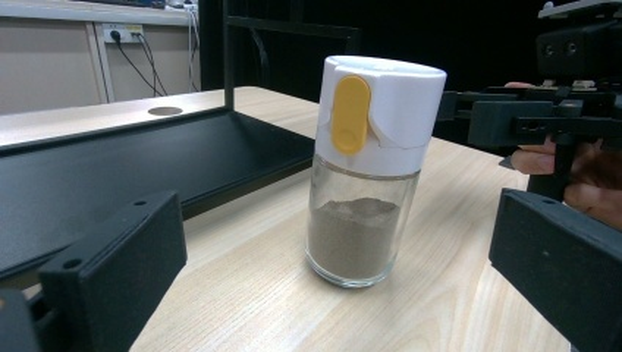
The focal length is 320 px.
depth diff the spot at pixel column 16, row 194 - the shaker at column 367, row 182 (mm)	87
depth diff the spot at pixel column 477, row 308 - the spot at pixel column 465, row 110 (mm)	-59
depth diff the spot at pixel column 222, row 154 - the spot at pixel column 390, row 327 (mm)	155
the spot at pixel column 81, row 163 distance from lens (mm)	298
